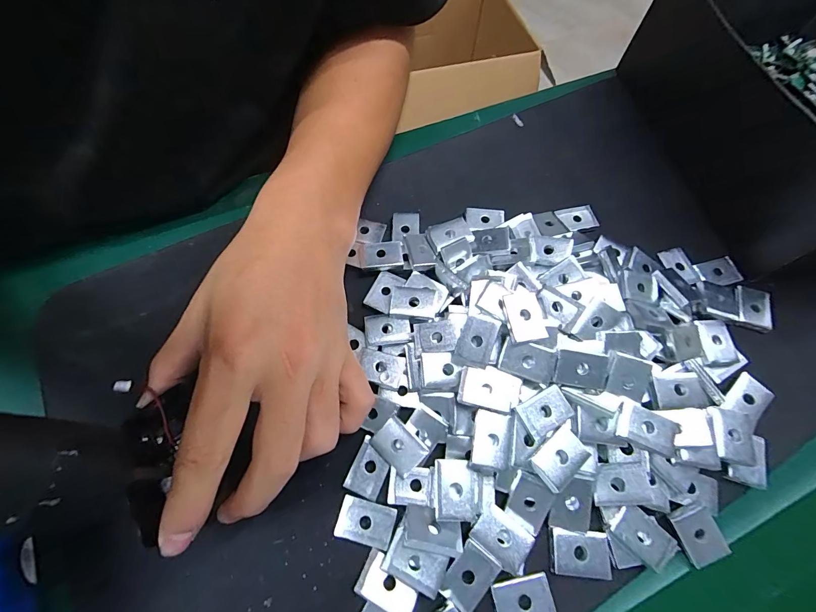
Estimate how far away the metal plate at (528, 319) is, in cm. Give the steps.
Endpoints: (517, 290), (531, 341)
Physical span ~ 3.0 cm
Apparent span = sqrt((531 - 517)**2 + (341 - 290)**2) = 53 px
Focal length ~ 370 px
Depth = focal length * physical span / apparent span = 370 * 3.0 / 53 = 20.9 cm
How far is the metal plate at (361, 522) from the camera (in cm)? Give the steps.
Endpoints: (338, 514), (393, 531)
Physical span ~ 2.9 cm
Apparent span = sqrt((393 - 338)**2 + (531 - 514)**2) = 58 px
Depth = focal length * physical span / apparent span = 370 * 2.9 / 58 = 18.5 cm
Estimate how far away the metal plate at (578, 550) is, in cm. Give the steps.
Endpoints: (552, 553), (610, 553)
Physical span ~ 2.9 cm
Apparent span = 610 - 552 = 58 px
Depth = focal length * physical span / apparent span = 370 * 2.9 / 58 = 18.5 cm
